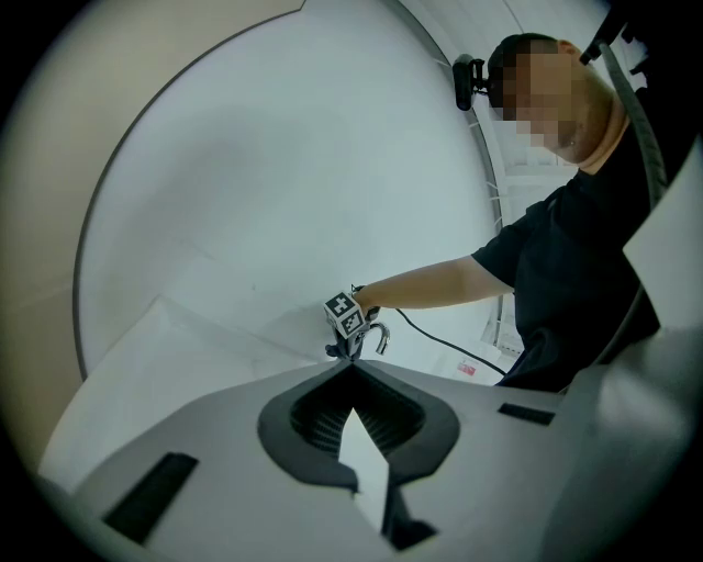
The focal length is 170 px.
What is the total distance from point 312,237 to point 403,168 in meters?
0.478

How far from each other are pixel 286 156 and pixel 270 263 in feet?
0.903

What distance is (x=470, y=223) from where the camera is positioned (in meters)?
1.079

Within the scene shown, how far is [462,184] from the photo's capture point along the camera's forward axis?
0.930 m

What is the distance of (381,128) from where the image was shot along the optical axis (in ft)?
1.567

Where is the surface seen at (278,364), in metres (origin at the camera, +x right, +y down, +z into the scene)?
(-0.212, 0.250, 0.426)

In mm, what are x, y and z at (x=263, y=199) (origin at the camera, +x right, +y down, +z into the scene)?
(-208, -188, 340)

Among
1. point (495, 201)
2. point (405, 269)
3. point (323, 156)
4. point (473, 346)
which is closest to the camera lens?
point (323, 156)

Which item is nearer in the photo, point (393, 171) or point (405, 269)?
point (393, 171)

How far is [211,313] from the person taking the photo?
0.316 metres

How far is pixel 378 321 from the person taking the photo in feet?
2.094

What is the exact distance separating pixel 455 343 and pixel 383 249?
129.8cm

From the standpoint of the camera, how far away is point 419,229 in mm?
700

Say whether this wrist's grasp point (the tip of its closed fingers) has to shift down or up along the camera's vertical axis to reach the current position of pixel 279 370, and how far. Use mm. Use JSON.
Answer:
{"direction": "down", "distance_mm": 216}

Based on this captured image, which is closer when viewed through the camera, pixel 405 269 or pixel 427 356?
pixel 405 269

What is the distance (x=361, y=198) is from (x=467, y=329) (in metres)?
1.723

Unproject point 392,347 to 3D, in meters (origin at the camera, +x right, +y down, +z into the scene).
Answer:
(0.195, 0.328, 0.746)

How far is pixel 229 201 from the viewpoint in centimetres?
29.7

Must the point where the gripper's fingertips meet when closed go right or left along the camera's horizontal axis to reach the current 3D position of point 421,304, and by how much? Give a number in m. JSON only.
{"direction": "right", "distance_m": 0.157}

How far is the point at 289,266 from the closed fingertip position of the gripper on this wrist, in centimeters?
35.9

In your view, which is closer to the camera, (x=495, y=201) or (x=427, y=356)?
(x=427, y=356)

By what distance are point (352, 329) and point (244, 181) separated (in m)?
0.426

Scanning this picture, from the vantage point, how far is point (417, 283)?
36.5cm

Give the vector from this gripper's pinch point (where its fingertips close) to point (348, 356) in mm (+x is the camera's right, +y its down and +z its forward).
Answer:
(-17, 173, 349)

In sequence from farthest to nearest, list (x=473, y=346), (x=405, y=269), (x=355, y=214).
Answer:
(x=473, y=346)
(x=405, y=269)
(x=355, y=214)

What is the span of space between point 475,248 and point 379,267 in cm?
115.3

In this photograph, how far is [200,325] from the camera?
29.8 cm
